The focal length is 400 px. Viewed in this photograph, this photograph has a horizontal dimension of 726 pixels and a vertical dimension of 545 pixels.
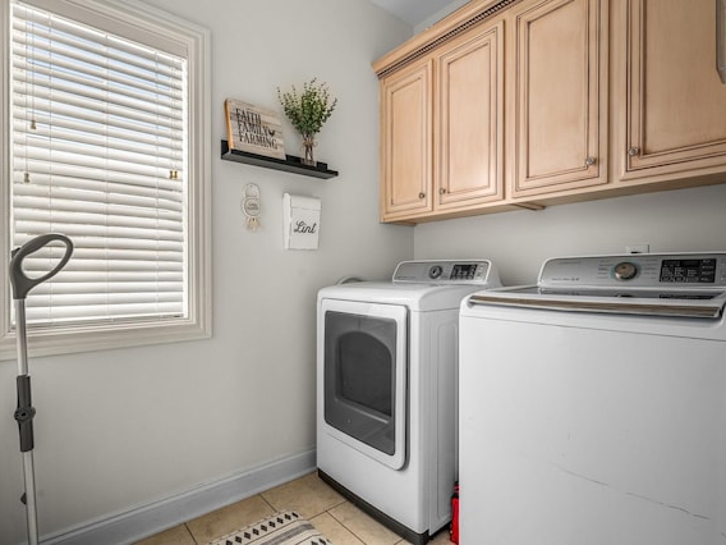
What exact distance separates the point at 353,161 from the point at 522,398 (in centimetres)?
168

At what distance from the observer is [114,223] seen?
5.47ft

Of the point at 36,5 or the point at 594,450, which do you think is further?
the point at 36,5

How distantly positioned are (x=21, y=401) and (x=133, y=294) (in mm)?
623

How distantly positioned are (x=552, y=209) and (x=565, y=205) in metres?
0.07

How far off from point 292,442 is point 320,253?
1.07 meters

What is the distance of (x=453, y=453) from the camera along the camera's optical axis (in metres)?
1.81

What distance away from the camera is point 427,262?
7.75 feet

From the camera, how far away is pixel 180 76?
1853mm

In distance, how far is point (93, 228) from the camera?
5.33 ft

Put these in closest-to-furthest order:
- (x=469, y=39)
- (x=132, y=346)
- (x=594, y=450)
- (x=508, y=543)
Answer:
(x=594, y=450)
(x=508, y=543)
(x=132, y=346)
(x=469, y=39)

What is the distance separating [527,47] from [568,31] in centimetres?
18

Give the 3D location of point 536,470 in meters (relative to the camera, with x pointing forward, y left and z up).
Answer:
(1.34, -0.57, -0.65)

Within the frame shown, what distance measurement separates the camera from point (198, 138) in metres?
1.87

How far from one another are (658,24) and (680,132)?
0.41m

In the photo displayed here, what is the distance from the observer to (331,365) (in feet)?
6.84

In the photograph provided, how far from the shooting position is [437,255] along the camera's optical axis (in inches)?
106

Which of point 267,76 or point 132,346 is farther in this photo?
point 267,76

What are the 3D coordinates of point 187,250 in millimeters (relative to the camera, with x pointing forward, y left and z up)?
(1852, 821, 104)

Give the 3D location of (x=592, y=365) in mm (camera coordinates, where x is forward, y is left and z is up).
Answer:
(1214, -681, -276)

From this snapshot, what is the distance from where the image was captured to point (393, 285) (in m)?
2.04

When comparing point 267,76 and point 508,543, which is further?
point 267,76

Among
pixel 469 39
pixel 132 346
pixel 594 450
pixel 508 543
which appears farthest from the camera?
pixel 469 39
